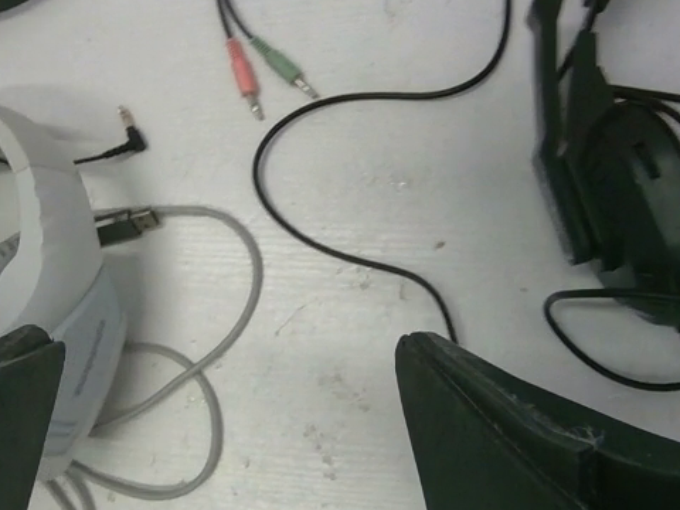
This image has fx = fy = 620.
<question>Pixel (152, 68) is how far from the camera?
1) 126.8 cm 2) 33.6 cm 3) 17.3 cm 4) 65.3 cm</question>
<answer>2</answer>
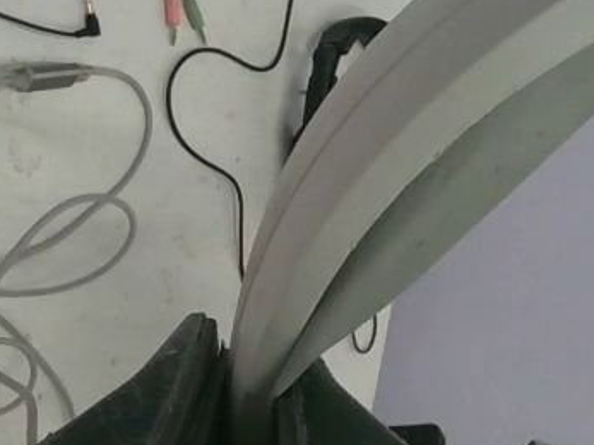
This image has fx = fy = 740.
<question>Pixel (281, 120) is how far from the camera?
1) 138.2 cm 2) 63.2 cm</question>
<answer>2</answer>
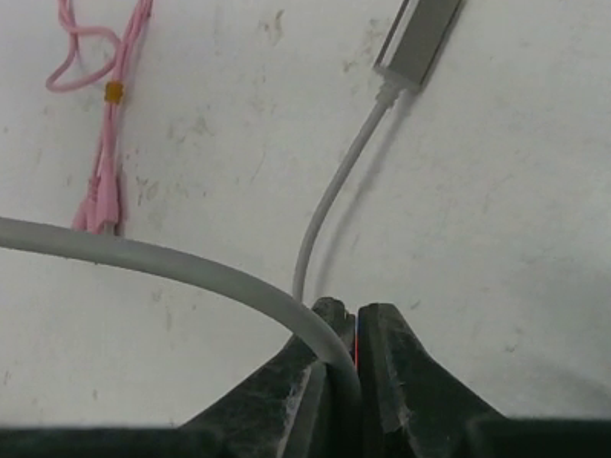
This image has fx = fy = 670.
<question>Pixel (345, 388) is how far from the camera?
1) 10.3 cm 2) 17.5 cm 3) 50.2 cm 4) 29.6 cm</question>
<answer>1</answer>
